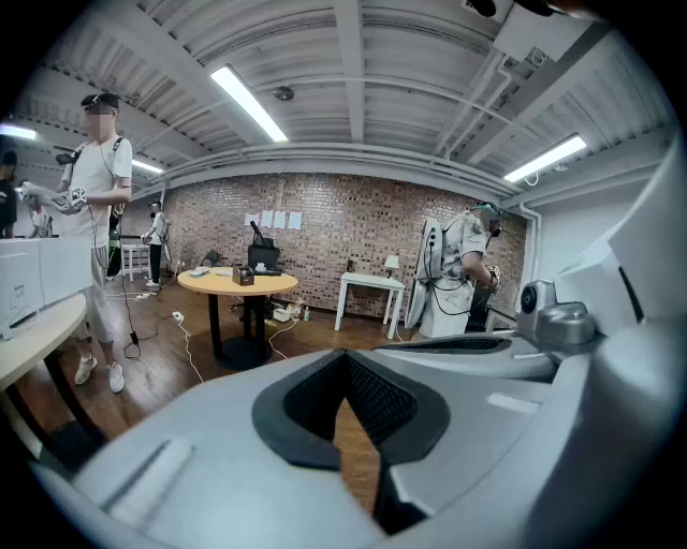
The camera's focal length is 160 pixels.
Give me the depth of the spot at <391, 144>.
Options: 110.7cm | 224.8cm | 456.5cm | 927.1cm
224.8cm
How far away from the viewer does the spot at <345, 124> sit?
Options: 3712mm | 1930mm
1930mm
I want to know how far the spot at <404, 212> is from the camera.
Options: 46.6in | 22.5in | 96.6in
96.6in
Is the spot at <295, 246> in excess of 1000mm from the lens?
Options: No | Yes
Yes
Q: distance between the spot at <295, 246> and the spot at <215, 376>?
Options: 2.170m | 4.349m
2.170m
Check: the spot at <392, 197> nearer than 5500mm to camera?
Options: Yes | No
Yes
